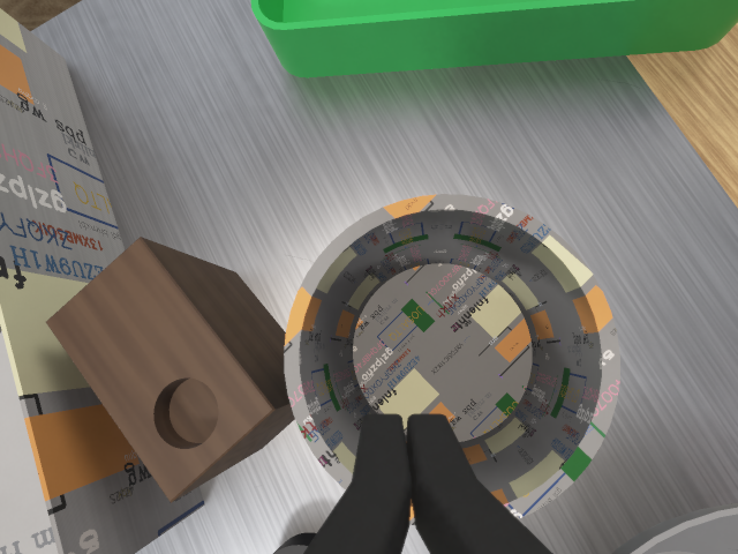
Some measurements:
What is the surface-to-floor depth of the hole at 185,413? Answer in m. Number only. 0.008
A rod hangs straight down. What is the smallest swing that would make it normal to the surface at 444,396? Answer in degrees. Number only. 0
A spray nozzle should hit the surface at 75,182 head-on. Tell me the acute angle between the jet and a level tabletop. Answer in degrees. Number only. 0
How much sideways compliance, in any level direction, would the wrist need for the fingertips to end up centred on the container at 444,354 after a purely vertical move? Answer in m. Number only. 0.018
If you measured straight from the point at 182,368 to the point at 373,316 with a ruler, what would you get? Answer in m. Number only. 0.082
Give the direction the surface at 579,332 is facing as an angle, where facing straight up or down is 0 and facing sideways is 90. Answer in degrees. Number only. 89
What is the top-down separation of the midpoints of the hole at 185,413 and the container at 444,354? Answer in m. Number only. 0.072
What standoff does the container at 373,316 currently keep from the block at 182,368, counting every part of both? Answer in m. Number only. 0.007
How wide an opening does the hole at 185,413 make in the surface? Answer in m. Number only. 0.019
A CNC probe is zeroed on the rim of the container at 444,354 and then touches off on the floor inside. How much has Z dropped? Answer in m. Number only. 0.072
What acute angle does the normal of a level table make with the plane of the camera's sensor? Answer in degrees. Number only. 79
